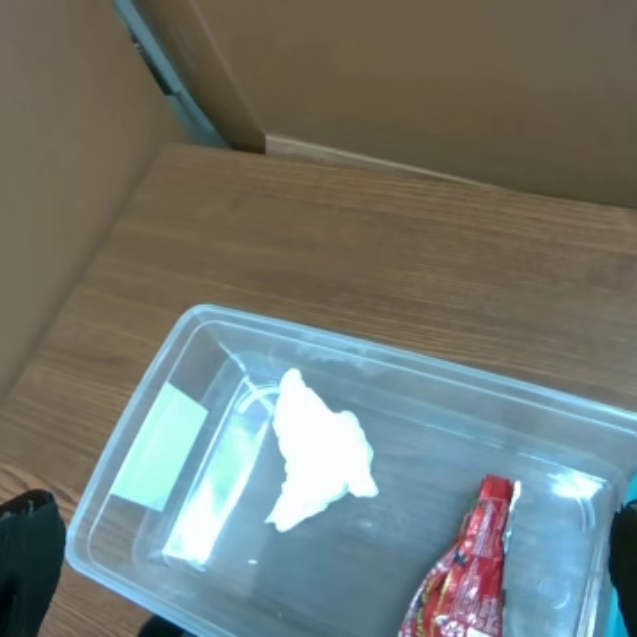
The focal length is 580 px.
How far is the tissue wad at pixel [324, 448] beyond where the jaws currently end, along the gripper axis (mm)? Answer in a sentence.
The along-axis distance from the fingertips to the tissue wad at pixel [324, 448] works out to 239 mm.
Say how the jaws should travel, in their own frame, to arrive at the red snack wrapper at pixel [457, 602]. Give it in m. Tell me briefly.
You'd move 0.072 m right, 0.236 m down and 0.167 m forward.
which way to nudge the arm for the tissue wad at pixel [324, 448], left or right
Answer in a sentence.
Compared with the jaws, the tissue wad at pixel [324, 448] is off to the left.
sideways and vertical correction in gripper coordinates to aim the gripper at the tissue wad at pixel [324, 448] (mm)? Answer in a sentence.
It's 10 mm left and 175 mm down in the gripper's frame.
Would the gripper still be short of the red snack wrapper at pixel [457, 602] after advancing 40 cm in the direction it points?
Nope.
